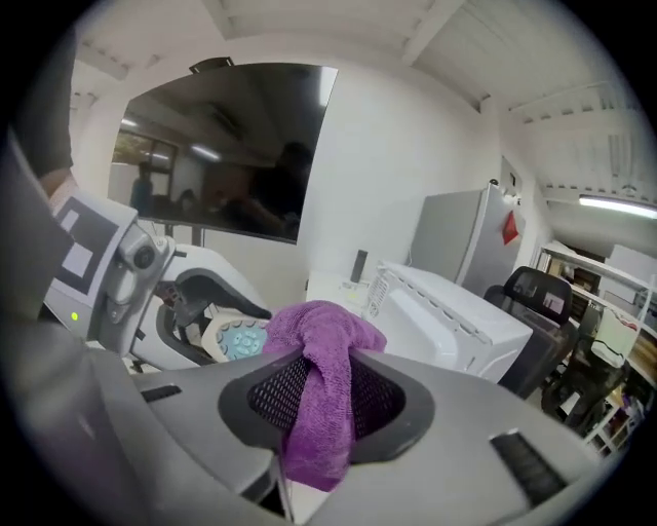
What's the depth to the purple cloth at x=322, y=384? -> 0.080 m.
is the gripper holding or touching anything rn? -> Yes, there's a fuzzy purple cloth at the gripper.
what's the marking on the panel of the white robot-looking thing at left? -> It has a dark square with a smaller white square inside it.
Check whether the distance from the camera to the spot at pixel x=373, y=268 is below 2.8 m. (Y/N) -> Y.
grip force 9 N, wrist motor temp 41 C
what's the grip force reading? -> Grip force is reading 9 N.
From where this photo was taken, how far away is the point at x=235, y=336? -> 0.113 m.
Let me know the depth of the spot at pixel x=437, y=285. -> 0.387 m.
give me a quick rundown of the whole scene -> It's a fisheye view of a white-walled indoor workspace with a big dark screen on the wall. A purple cloth is at the gripper in front, with white and grey equipment to the left and a white box-like appliance behind. Off to the right are a grey fridge-like cabinet, black office chairs and cluttered shelves.
